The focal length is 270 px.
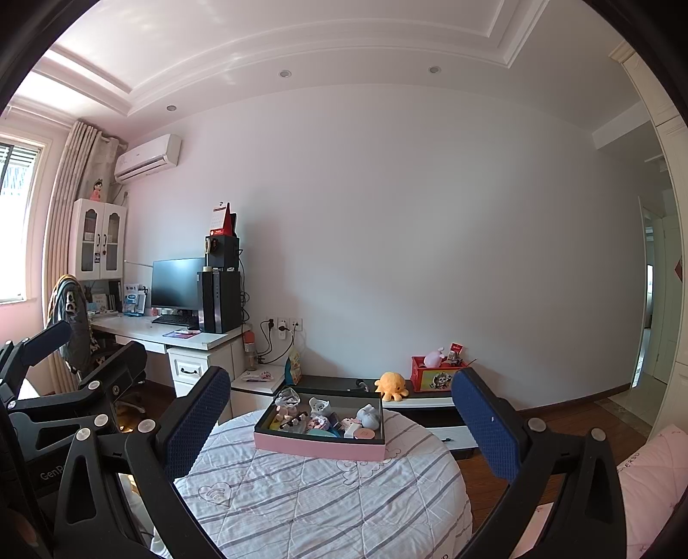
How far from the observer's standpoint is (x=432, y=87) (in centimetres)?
150.5

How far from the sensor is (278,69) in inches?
53.01

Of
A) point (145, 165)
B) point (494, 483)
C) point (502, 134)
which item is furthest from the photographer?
point (145, 165)

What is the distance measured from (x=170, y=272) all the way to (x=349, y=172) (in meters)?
1.445

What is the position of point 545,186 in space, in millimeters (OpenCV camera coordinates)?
(1600, -840, 1466)

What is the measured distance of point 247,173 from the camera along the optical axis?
170.1 centimetres

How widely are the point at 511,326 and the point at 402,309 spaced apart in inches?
32.17

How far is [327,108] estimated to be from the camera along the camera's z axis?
1.613 metres

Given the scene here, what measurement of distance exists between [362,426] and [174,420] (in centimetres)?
57.6

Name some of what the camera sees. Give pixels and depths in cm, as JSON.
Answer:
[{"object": "shallow pink box", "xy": [318, 449], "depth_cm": 47.5}, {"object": "orange plush octopus", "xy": [391, 386], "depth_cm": 137.1}, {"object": "grey toy", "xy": [370, 415], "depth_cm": 57.5}, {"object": "striped quilt", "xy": [310, 499], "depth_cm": 35.1}, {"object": "low dark bench", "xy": [336, 383], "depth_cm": 159.2}]

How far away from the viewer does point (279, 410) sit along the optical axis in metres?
0.576

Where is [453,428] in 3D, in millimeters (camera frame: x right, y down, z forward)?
(640, 744, 1244)

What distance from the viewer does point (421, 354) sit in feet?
5.356

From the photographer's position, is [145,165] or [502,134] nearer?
[502,134]

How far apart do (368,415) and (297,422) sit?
0.541ft

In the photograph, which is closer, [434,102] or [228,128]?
[434,102]

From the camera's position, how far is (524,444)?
0.061 metres

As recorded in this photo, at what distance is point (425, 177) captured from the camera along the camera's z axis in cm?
157.7
